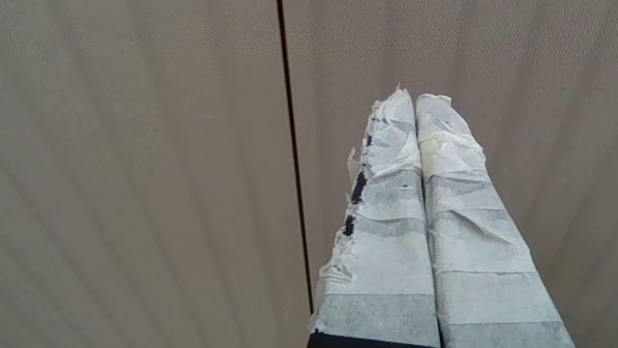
1. What is the depth value of the point at (x=472, y=46)? Answer in a sentence.
It's 31.0 cm away.
2. Determine whether the point at (x=36, y=27) or the point at (x=534, y=176) is closer to the camera. Tell me briefly.
the point at (x=36, y=27)
3. Find which of the point at (x=422, y=3) and the point at (x=600, y=288) lies farther from the camera. Answer in a sentence.
That's the point at (x=600, y=288).
